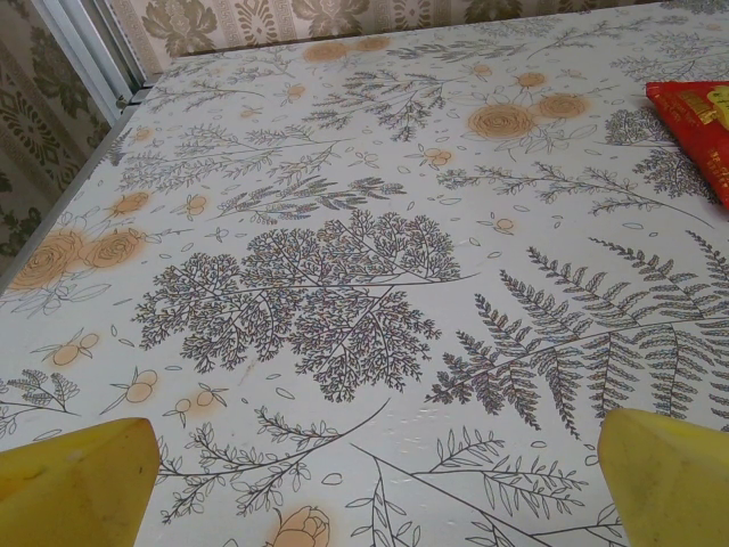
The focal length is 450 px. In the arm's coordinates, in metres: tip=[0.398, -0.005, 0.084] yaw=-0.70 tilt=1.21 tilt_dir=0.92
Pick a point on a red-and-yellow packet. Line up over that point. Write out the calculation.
Red-and-yellow packet: pixel (694, 125)
Where the gripper would land: (400, 521)
Error right in the picture ≈ 0.166 m
Error up in the picture ≈ 0.177 m
Picture right, in the arm's axes = (cos(yaw), sin(yaw)) = (cos(-0.70), sin(-0.70)) = (0.765, -0.644)
Picture up, in the arm's axes = (-sin(yaw), cos(yaw)) = (0.644, 0.765)
Move = error right * picture right + error up * picture up = 0.166 * (0.765, -0.644) + 0.177 * (0.644, 0.765) = (0.241, 0.029) m
Goal = tip + move = (0.398, -0.005) + (0.241, 0.029) = (0.639, 0.024) m
Distance to move = sqrt(0.241^2 + 0.029^2) = 0.243 m
Lined up already (within 0.02 m)? 0.243 >= 0.02, so no
